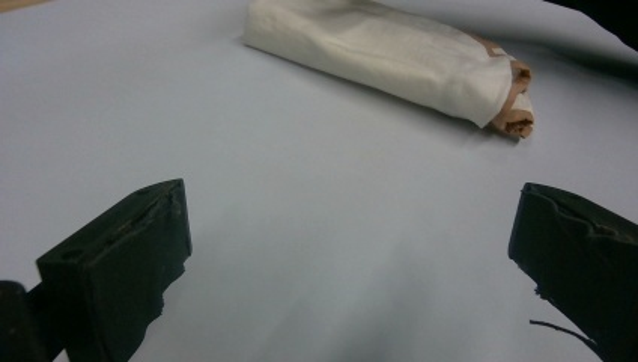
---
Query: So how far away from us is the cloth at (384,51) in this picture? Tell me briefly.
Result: The distance between the lens and the cloth at (384,51) is 24.1 cm.
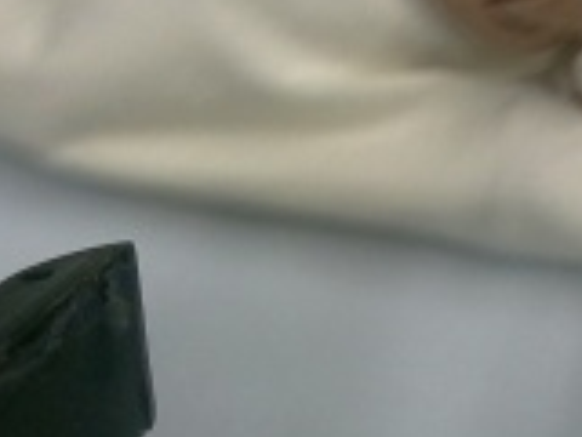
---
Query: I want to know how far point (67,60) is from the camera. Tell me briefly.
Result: The z-distance from the camera to point (67,60) is 20.2 cm.
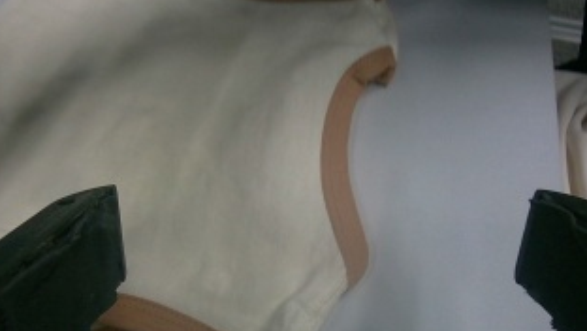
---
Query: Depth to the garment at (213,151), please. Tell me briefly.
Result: Along the camera's viewing axis, the garment at (213,151) is 18.9 cm out.
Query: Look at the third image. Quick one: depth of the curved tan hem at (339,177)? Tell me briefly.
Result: The curved tan hem at (339,177) lies at roughly 17.9 cm from the camera.
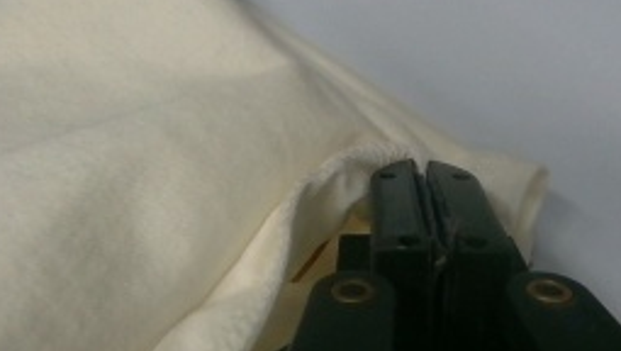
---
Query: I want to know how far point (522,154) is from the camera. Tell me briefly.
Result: The camera sees point (522,154) at a depth of 11.6 cm.
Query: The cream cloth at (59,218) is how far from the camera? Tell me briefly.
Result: Along the camera's viewing axis, the cream cloth at (59,218) is 10.0 cm out.
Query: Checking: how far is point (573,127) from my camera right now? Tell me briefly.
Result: The camera sees point (573,127) at a depth of 11.8 cm.
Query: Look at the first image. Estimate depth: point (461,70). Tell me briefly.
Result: Point (461,70) lies at roughly 22.0 cm from the camera.
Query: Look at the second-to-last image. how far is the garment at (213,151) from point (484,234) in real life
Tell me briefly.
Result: The direct distance between point (484,234) and the garment at (213,151) works out to 12.1 cm.
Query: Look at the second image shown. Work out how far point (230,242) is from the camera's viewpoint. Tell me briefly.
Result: Seen from the camera, point (230,242) lies at a depth of 20.1 cm.
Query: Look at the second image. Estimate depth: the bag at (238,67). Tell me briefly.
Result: Measured from the camera, the bag at (238,67) is 18.9 cm away.
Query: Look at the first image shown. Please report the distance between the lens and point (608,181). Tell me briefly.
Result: Point (608,181) has a depth from the camera of 21.0 cm.
